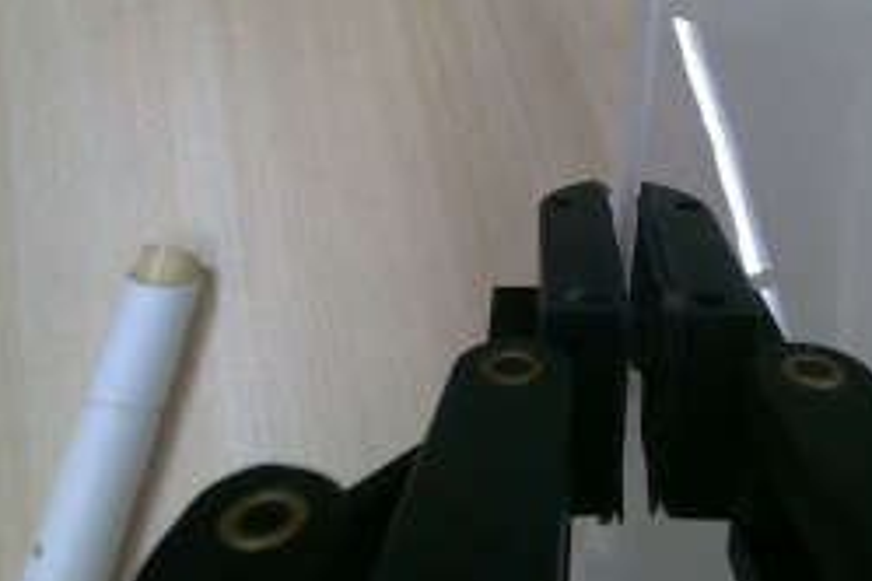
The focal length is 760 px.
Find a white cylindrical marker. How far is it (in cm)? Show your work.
Pixel: (75, 547)
Endpoints: (80, 422), (149, 445)
Span in pixels = sqrt((149 - 80)^2 + (445 - 422)^2) = 73 px
Actual span ≈ 1.2 cm
Depth = focal length * actual span / span in pixels = 760 * 1.2 / 73 = 12.5 cm
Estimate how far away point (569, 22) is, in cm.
17.5
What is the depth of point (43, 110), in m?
0.153
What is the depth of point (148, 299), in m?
0.133
